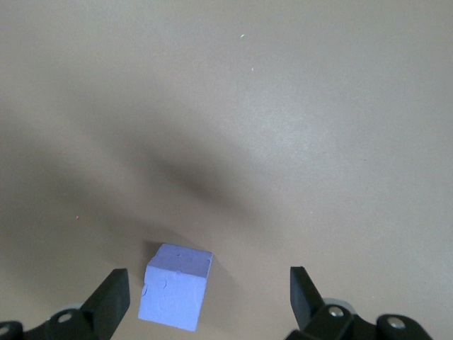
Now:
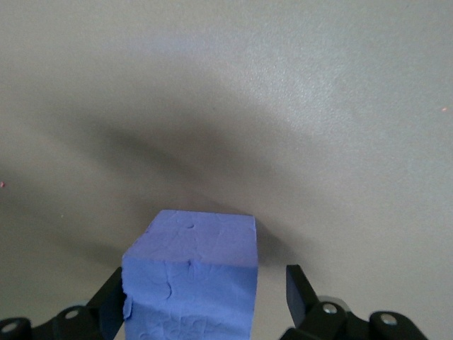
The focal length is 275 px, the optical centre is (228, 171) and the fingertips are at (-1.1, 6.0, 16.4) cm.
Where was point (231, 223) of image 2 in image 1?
[199, 255]
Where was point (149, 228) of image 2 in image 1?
[158, 252]
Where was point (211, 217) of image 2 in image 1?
[189, 251]
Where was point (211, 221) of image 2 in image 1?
[189, 253]
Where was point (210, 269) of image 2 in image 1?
[185, 276]
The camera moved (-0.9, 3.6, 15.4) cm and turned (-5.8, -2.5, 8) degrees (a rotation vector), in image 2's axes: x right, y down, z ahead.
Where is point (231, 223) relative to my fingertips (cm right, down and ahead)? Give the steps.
In image 1: (199, 255)
Lens distortion: small, but the parallax is too slight for a reliable depth
Estimated depth ~ 15.8 cm
Right of the camera = (x - centre x) * depth / focal length = (231 - 228) * 15.8 / 275 = 0.2 cm
Down from the camera = (y - centre y) * depth / focal length = (223 - 171) * 15.8 / 275 = 3.0 cm
From the fingertips = (right, down, depth) - fingertips = (0.2, 3.0, 15.8) - (-1.1, 6.0, 16.4) = (1.3, -3.0, -0.6) cm
Between the fingers? no
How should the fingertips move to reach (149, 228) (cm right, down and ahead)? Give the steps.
In image 1: (158, 252)
Lens distortion: small
With the camera's turn undone = (158, 252) rotated by (5.8, 2.5, -8) degrees = (182, 230)
Shift in x = 182 - 149 = 33 px
Pixels from centre = 182 - 228 = -46 px
Depth = (focal length * move right - pixels from centre * move ahead) / shift = (275 * (-0.9) - (-46) * 15.4) / 33 = (-247.5 - (-708.4)) / 33 = 460.9 / 33 = 14.0 cm
Right of the camera = (x - centre x) * depth / focal length = (149 - 228) * 14.0 / 275 = -4.0 cm
Down from the camera = (y - centre y) * depth / focal length = (228 - 171) * 14.0 / 275 = 2.9 cm
From the fingertips = (right, down, depth) - fingertips = (-4.0, 2.9, 14.0) - (-1.1, 6.0, 16.4) = (-2.9, -3.1, -2.4) cm
Between the fingers? no
